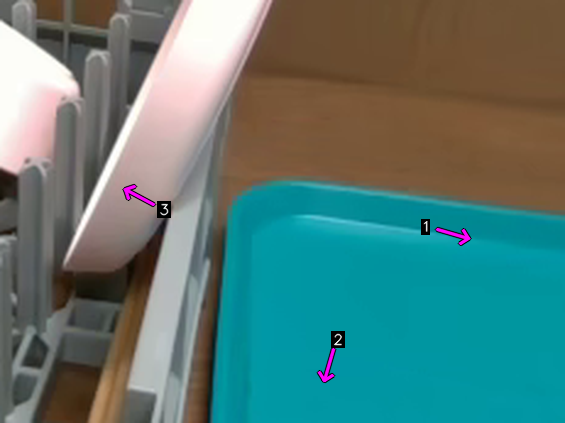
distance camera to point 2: 346 mm
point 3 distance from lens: 241 mm
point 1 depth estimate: 460 mm
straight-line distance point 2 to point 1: 154 mm
